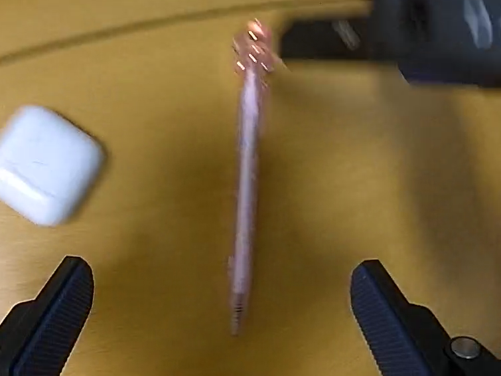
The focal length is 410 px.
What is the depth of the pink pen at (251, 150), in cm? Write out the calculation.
Actual size ≈ 14.1 cm
Opposite edges: (249, 289), (254, 20)
Size in the image = sqrt((254 - 249)^2 + (289 - 20)^2) = 269 px
Depth = focal length * actual size / size in the image = 410 * 14.1 / 269 = 21.5 cm
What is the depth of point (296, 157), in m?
0.213
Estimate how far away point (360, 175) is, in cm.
22.8
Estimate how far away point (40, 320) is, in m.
0.081
